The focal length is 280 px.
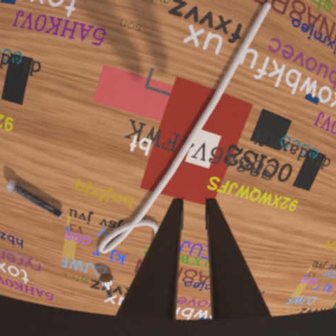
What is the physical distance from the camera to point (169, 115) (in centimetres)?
21.2

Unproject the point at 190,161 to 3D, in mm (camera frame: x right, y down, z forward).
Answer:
(18, -5, 226)

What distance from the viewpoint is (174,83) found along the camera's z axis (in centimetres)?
20.3

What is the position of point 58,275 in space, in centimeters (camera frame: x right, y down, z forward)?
(-11.5, 11.1, 26.1)

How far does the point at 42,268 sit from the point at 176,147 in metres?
0.186

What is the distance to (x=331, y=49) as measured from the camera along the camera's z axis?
0.643 feet

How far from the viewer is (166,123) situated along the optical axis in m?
0.214

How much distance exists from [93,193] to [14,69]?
0.123 meters

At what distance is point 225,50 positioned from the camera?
0.196 metres

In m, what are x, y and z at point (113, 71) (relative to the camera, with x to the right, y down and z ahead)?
(-0.042, -0.072, 0.198)

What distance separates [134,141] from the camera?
0.714 ft

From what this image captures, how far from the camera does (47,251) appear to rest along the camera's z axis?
9.84 inches

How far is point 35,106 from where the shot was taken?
0.203 m

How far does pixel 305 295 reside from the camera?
296mm
